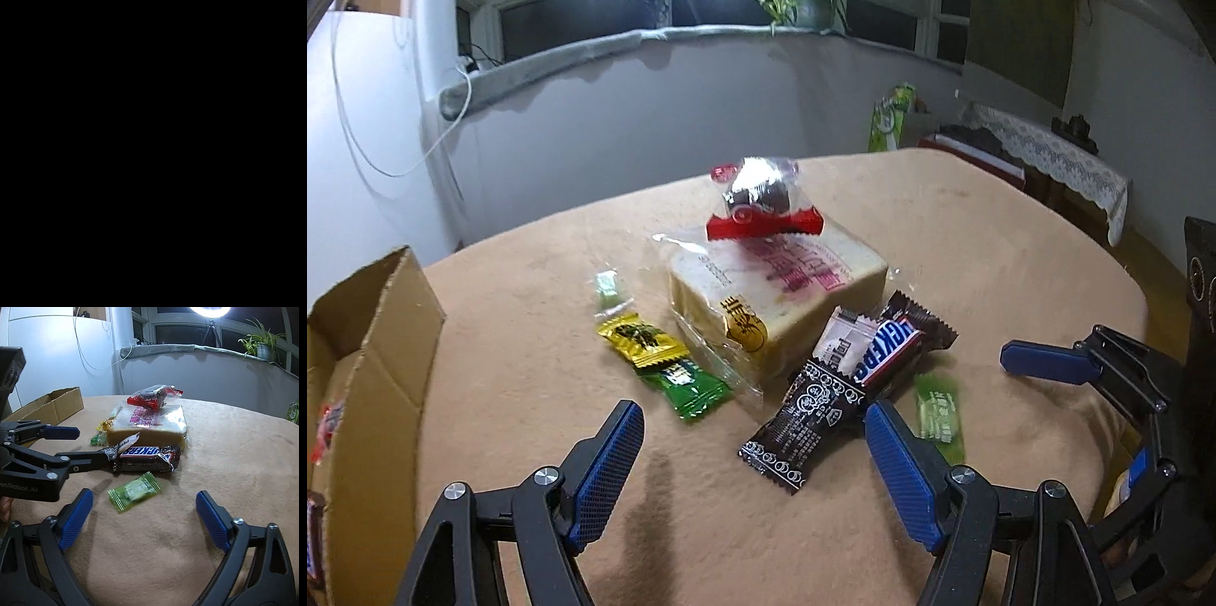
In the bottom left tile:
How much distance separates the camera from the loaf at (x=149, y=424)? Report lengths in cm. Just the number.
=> 17.6
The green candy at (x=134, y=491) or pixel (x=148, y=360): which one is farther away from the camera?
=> pixel (x=148, y=360)
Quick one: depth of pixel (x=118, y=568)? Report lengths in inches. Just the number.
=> 3.1
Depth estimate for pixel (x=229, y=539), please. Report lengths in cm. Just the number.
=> 6.1
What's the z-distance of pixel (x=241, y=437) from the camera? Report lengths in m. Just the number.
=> 0.205
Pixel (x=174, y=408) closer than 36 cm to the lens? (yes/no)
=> Yes.
